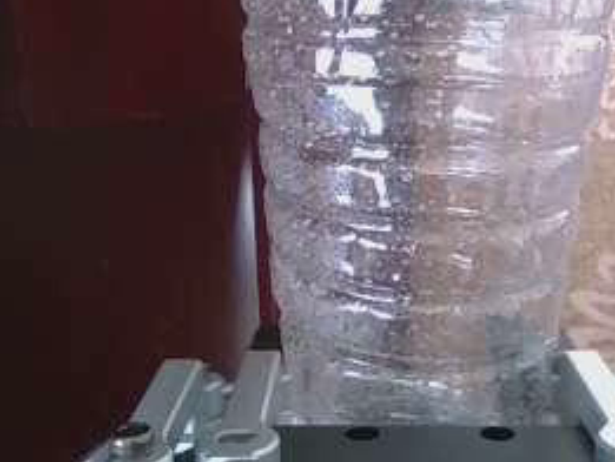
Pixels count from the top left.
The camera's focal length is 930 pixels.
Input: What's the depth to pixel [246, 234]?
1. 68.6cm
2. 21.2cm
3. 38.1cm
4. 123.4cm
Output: 1. 68.6cm
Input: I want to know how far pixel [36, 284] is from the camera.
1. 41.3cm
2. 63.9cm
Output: 2. 63.9cm
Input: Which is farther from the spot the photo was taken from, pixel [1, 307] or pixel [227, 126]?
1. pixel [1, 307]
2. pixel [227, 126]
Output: 2. pixel [227, 126]
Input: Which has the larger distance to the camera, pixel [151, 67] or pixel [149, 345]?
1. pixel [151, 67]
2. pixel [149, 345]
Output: 1. pixel [151, 67]
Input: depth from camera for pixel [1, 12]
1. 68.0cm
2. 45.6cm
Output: 1. 68.0cm
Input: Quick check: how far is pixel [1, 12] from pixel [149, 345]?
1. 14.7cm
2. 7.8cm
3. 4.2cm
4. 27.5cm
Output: 4. 27.5cm
